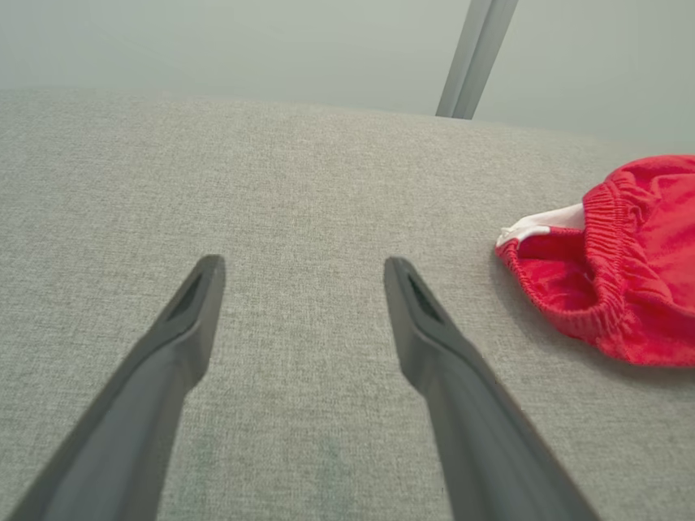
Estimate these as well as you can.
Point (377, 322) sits 19.8 cm from the camera.
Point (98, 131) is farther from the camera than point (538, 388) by 10.0 cm.
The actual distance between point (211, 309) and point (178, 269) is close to 12.1 cm.
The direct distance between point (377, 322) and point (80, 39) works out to 72.3 cm.
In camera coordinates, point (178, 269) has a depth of 19.7 cm.
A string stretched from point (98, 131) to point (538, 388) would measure 34.1 cm.
